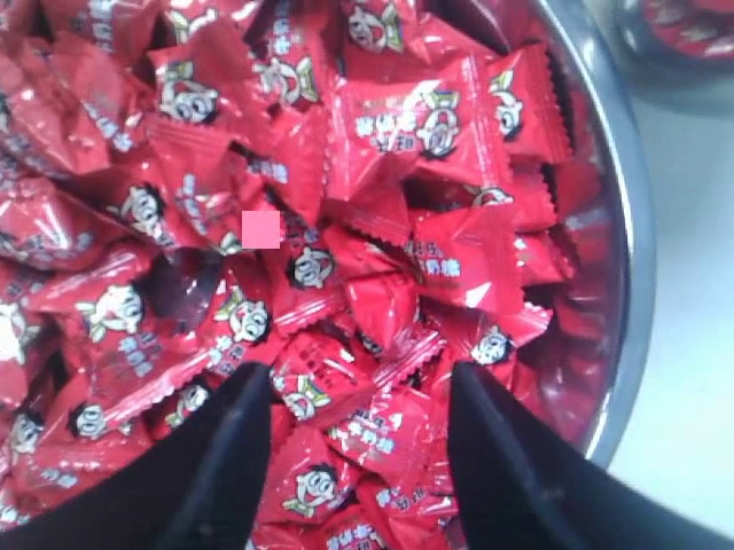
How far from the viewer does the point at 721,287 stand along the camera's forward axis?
18.5 cm

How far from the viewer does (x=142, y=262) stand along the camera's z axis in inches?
5.70

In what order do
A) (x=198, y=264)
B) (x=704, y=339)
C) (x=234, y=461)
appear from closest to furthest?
(x=234, y=461) < (x=198, y=264) < (x=704, y=339)

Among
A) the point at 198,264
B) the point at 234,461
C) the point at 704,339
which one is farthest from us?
the point at 704,339

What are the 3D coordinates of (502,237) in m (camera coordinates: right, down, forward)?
(0.033, -0.003, 0.136)

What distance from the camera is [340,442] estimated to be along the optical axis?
0.17m

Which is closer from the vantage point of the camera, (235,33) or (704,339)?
(235,33)

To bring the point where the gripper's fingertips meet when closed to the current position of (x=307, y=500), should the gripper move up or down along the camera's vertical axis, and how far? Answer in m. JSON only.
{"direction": "down", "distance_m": 0.040}

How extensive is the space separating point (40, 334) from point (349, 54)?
102 millimetres

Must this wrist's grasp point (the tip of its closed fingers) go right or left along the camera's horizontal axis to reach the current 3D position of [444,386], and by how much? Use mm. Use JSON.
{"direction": "right", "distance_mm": 23}

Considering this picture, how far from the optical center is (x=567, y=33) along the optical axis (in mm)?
126

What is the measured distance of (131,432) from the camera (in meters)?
0.16

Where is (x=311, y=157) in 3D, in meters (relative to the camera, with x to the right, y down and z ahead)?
(-0.012, -0.020, 0.122)

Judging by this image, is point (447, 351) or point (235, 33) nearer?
point (235, 33)

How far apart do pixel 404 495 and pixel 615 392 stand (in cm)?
6.7

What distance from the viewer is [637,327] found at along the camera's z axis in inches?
5.62

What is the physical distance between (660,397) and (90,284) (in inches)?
7.04

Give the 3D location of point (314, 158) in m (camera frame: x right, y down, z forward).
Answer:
(-0.011, -0.020, 0.122)

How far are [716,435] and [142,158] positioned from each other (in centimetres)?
20.5

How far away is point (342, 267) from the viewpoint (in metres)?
0.14

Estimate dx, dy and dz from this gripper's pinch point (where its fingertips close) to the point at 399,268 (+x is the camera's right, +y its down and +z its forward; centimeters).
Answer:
(0.9, -2.7, 2.6)

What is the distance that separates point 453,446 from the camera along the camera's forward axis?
11.4 centimetres

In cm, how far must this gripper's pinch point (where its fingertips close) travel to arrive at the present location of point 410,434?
5.0

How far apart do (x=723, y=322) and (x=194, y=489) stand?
7.15 inches

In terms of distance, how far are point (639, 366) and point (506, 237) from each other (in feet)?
0.16

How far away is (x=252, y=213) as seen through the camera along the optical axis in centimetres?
12.9
